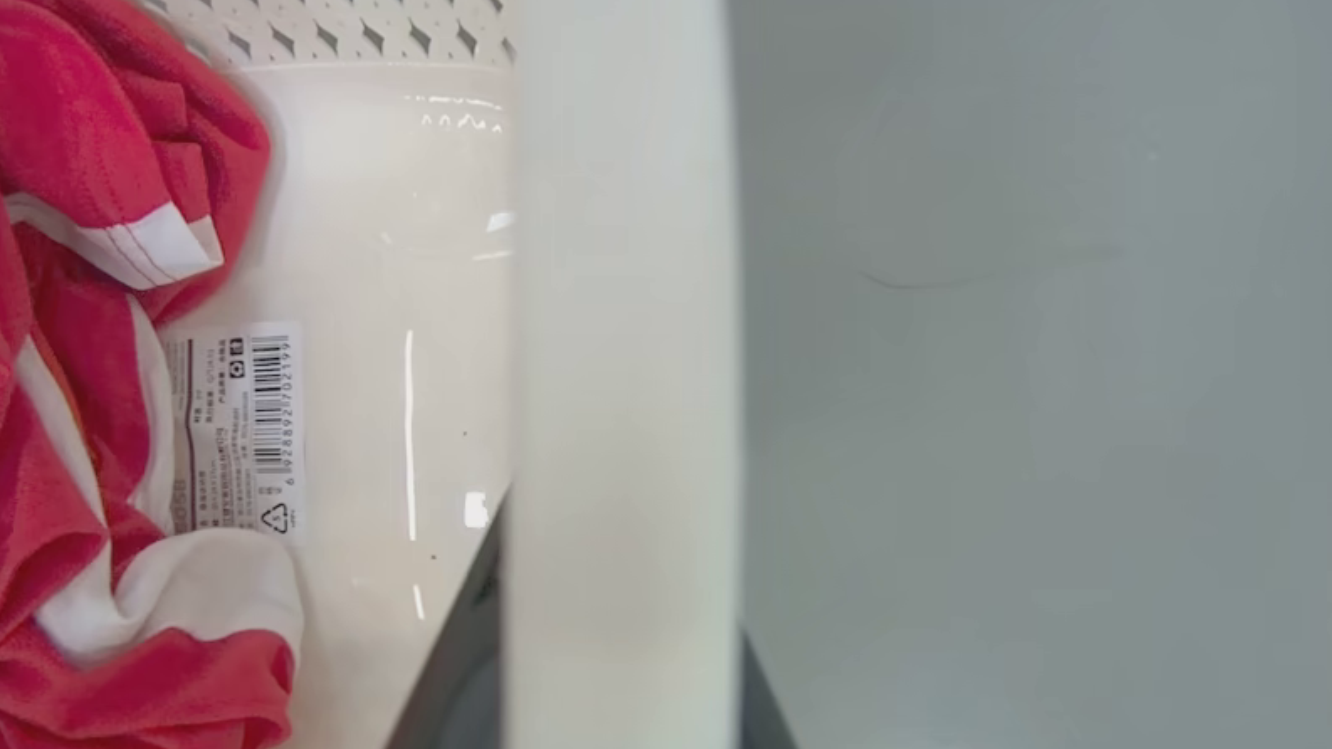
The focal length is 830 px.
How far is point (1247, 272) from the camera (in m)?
0.182
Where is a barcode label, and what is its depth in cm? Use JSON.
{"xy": [234, 365], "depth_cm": 19.9}
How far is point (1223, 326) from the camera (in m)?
0.183
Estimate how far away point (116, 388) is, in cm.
18.8
